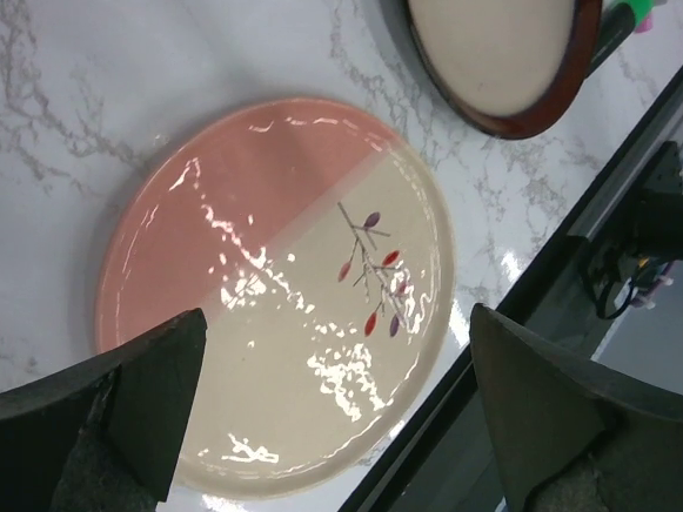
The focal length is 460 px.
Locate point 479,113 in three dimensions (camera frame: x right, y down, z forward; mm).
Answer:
(89, -92, 298)

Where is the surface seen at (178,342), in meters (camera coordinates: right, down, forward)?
(-0.044, 0.024, 0.125)

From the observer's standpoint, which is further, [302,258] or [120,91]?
[302,258]

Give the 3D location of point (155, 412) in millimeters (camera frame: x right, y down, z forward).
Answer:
(-45, 38, 109)

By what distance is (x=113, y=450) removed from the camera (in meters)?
0.089

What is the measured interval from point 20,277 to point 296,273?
0.122 metres

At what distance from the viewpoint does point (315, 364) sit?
0.262m

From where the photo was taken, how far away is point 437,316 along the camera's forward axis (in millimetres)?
303

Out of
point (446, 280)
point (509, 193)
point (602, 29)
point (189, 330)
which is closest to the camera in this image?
point (189, 330)

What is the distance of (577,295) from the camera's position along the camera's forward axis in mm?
419

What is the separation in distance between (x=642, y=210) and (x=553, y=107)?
0.185 m

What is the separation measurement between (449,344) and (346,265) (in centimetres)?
11.9

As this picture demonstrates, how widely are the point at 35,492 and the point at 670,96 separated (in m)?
0.610

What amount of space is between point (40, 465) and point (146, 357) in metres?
0.037

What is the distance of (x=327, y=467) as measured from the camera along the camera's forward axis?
0.268m

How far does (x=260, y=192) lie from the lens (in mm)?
221

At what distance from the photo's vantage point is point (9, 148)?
16.8 centimetres

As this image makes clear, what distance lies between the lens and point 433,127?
0.951ft

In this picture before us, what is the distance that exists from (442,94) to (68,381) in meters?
0.238

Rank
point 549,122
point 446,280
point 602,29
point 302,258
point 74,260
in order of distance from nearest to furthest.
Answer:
point 74,260 < point 302,258 < point 446,280 < point 549,122 < point 602,29

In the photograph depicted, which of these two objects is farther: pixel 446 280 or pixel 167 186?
pixel 446 280

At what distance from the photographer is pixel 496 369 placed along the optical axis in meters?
0.122
